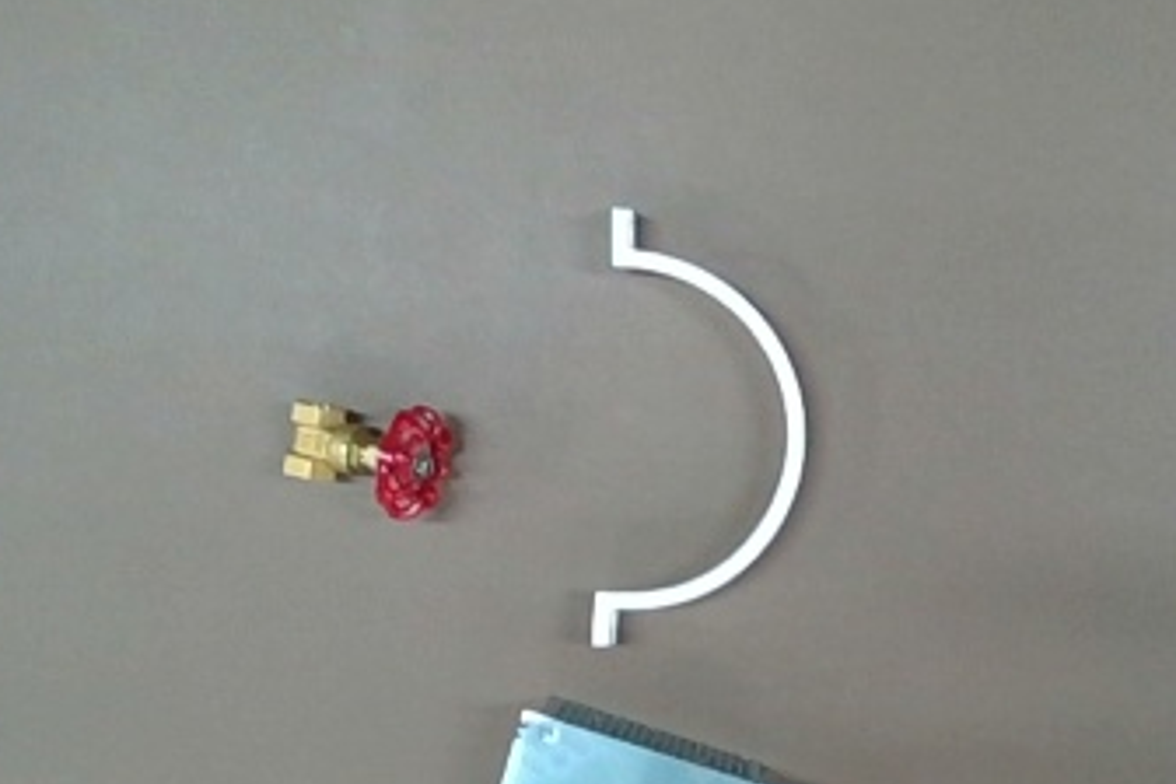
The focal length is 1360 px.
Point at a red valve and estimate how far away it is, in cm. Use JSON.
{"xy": [418, 456], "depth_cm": 60.3}
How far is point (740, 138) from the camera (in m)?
0.612
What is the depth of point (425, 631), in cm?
64.8
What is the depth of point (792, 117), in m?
0.611
